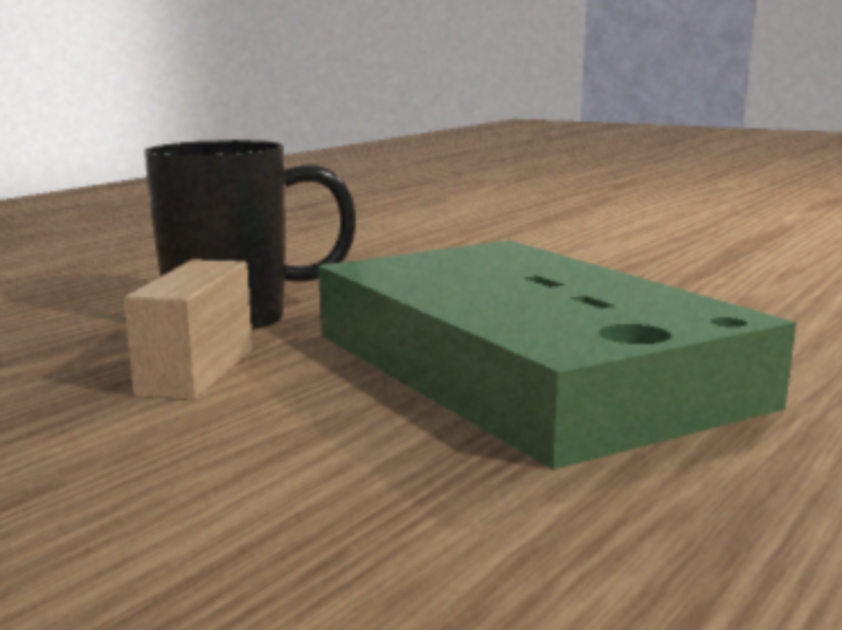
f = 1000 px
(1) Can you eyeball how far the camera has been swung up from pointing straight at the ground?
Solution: Approximately 74 deg
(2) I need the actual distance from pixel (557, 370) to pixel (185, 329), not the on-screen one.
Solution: Approximately 175 millimetres
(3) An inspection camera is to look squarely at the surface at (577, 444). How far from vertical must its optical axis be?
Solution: Approximately 90 deg
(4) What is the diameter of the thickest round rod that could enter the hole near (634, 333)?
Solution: Approximately 30 millimetres
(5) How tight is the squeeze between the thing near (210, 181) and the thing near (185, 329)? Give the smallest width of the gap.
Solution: Approximately 23 millimetres
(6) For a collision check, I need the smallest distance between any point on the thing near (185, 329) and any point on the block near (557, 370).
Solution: Approximately 44 millimetres
